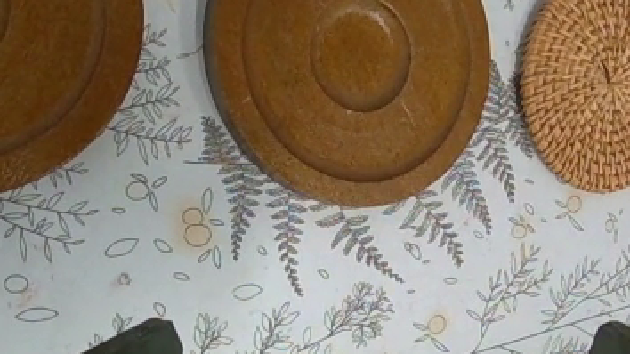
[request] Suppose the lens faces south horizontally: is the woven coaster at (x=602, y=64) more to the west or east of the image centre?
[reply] west
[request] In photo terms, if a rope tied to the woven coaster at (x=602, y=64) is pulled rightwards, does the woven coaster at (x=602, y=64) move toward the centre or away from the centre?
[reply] away from the centre
